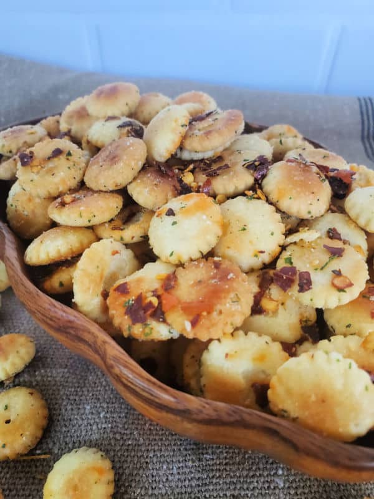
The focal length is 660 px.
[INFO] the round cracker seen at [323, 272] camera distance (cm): 18.2
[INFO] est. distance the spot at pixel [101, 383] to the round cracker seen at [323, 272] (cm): 8.4
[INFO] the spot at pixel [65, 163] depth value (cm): 21.2
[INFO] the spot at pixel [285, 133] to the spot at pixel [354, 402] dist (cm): 11.4
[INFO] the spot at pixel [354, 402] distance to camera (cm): 16.0
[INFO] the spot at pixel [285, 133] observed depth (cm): 24.2
